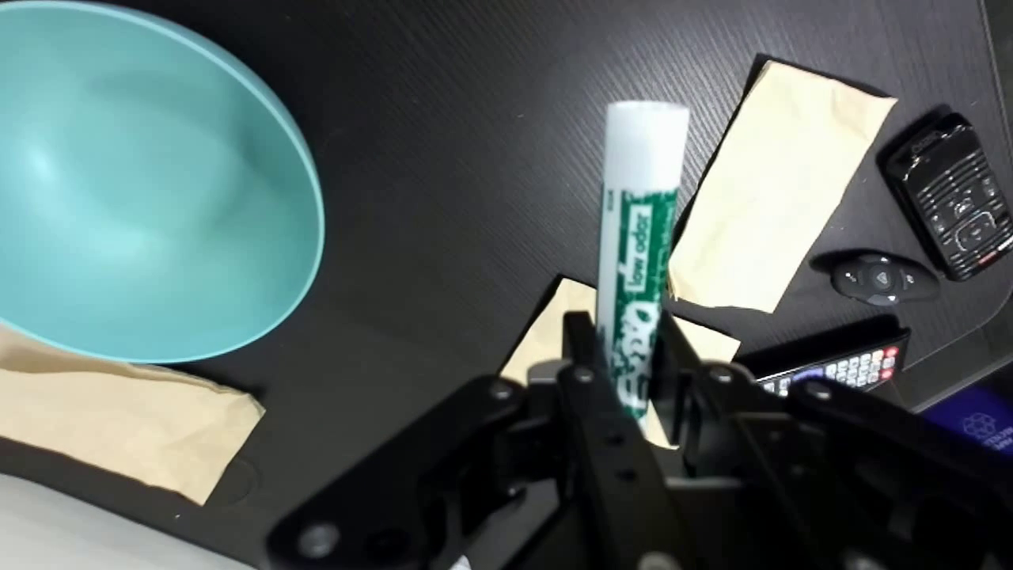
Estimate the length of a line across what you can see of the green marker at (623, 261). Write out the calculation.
Actual size ≈ 1.7 cm
Opposite edges: (598, 258), (666, 268)
Apparent size = sqrt((666 - 598)^2 + (268 - 258)^2) = 69 px
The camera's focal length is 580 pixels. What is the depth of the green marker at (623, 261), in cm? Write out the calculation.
Distance = focal length * actual size / apparent size = 580 * 1.7 / 69 = 14.3 cm
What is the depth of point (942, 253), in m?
0.410
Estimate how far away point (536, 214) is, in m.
0.364
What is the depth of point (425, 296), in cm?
38.6
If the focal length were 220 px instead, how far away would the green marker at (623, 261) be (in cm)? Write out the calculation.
Distance = focal length * actual size / apparent size = 220 * 1.7 / 69 = 5.4 cm
